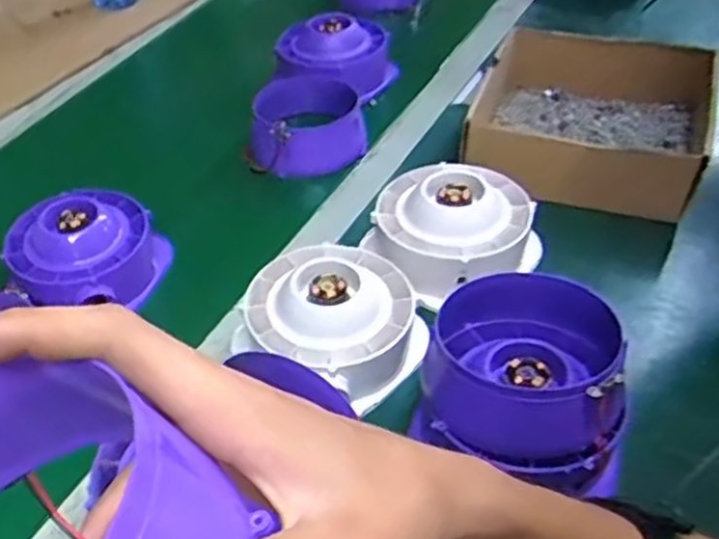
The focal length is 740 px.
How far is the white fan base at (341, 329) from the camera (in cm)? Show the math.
Edges: (251, 281), (420, 362)
True size ~ 14.7 cm
Size in pixels = sqrt((420 - 251)**2 + (362 - 281)**2) = 187 px
Distance = focal length * true size / size in pixels = 740 * 14.7 / 187 = 58.2 cm
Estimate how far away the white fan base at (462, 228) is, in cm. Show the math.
Edges: (360, 242), (541, 242)
True size ~ 15.6 cm
Size in pixels = 541 - 360 = 181 px
Distance = focal length * true size / size in pixels = 740 * 15.6 / 181 = 63.8 cm
